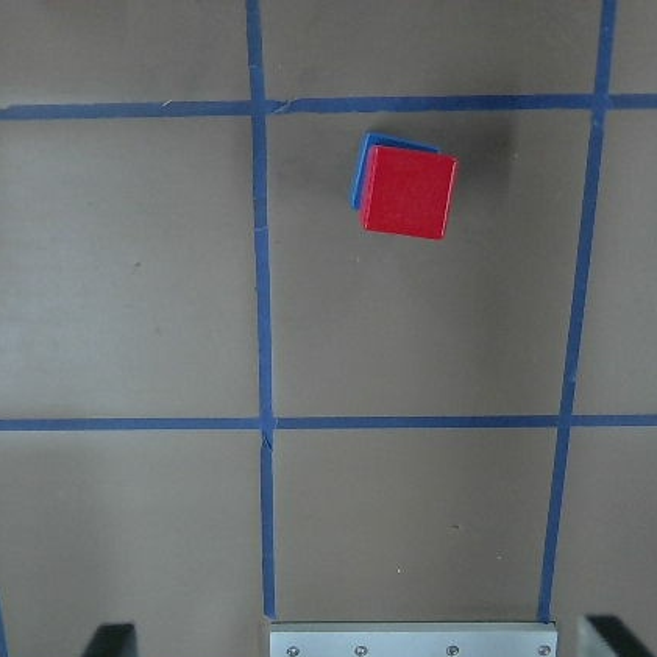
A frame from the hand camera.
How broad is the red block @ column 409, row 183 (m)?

0.052 m.

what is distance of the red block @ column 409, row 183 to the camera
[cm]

42.8 cm.

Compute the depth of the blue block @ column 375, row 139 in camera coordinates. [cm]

47.0 cm.

